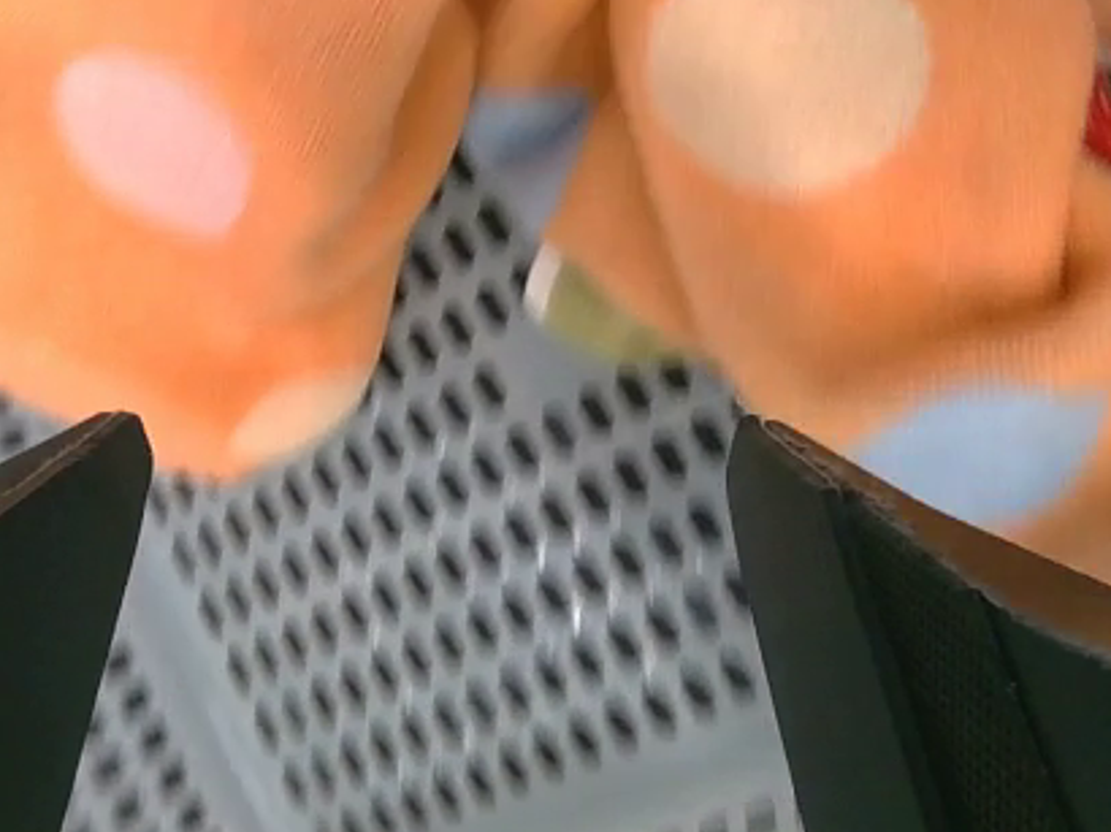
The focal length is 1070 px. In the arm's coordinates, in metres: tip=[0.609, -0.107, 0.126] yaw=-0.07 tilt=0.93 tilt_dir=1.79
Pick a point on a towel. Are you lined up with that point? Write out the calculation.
Towel: pixel (846, 136)
Going straight down, the gripper lands at: (587, 406)
Offset right in the picture ≈ 0.054 m
Offset up in the picture ≈ 0.051 m
Picture right, in the arm's axes = (cos(yaw), sin(yaw)) = (cos(-0.07), sin(-0.07)) = (0.998, -0.070)
Picture up, in the arm's axes = (-sin(yaw), cos(yaw)) = (0.070, 0.998)
Move = offset right * picture right + offset up * picture up = 0.054 * (0.998, -0.070) + 0.051 * (0.070, 0.998) = (0.057, 0.047) m
New position = tip + move = (0.609, -0.107) + (0.057, 0.047) = (0.666, -0.060) m
Distance to move = sqrt(0.057^2 + 0.047^2) = 0.074 m
Lined up (within 0.02 m)? 0.074 >= 0.02, so no
